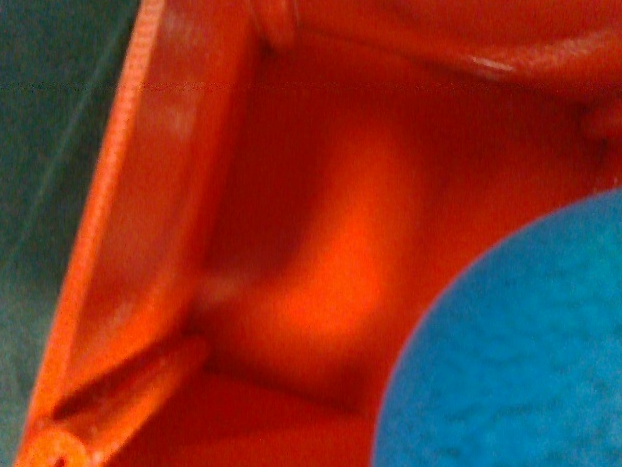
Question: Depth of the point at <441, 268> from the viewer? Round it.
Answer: About 16 cm.

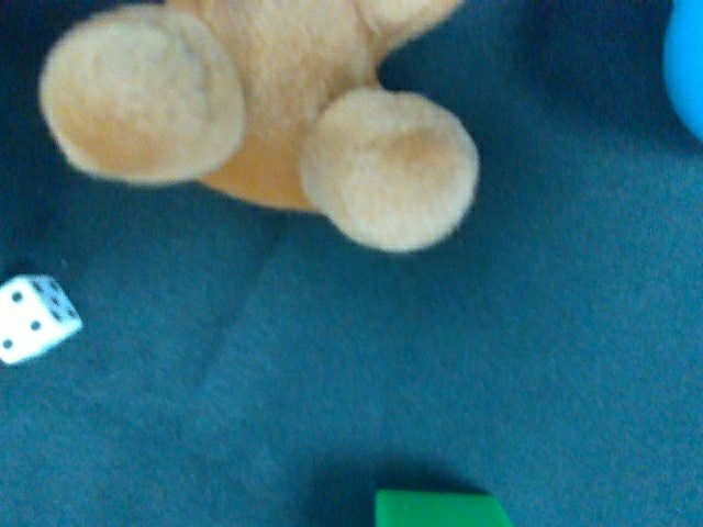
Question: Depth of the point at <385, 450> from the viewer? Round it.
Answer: About 18 cm.

